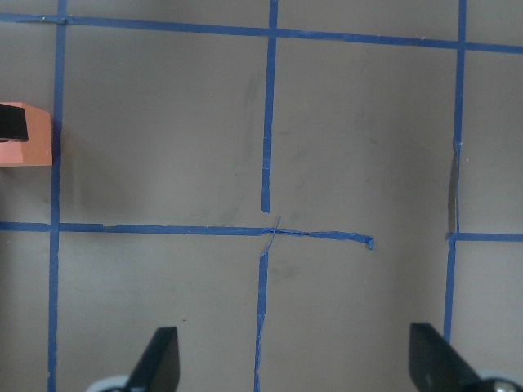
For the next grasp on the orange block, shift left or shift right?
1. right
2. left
2
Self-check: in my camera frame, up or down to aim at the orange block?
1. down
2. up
2
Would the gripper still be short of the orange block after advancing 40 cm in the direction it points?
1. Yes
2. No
2
